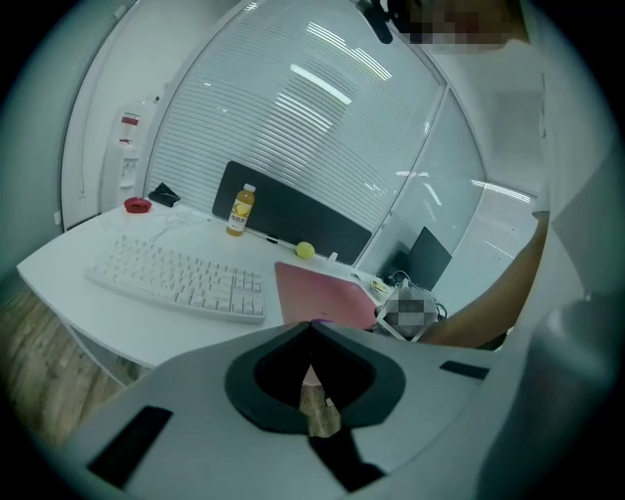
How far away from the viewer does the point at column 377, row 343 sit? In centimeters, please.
7.0 centimeters.
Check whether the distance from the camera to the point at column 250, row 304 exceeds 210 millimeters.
Yes.
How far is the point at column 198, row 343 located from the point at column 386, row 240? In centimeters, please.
103.0 centimeters.
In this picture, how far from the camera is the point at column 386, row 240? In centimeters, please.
91.6 centimeters.
